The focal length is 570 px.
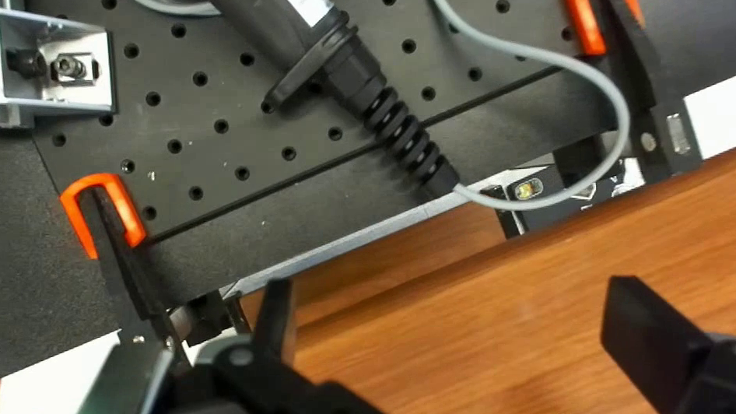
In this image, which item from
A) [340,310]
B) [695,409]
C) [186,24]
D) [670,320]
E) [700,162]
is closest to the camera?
[695,409]

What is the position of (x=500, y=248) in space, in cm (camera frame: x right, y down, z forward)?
(7.0, 2.2, 30.2)

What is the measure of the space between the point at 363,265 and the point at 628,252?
0.138 meters

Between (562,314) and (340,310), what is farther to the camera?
(340,310)

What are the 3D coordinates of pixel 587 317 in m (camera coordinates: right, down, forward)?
(0.113, 0.057, 0.294)

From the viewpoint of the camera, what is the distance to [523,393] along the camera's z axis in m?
0.295

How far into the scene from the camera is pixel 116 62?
0.908ft

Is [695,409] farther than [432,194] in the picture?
No

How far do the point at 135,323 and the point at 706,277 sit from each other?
28.2 cm

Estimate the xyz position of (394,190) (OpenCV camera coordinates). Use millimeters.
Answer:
(13, -8, 291)

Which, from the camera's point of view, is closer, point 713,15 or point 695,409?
point 695,409

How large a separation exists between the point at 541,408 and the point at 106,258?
230mm

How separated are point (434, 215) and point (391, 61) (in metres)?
0.088

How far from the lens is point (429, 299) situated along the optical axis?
29.2 centimetres

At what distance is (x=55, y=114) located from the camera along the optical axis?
0.277m

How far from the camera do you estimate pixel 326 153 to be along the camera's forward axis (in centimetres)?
28.3

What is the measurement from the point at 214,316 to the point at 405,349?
11.0 cm

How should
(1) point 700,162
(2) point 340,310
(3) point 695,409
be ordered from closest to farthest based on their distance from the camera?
(3) point 695,409, (1) point 700,162, (2) point 340,310

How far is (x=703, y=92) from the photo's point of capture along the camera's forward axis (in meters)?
0.306

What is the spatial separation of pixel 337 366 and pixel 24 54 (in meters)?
0.206

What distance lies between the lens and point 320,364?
0.290 meters

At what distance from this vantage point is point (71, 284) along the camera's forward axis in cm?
28.9

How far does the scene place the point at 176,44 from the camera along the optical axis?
277mm
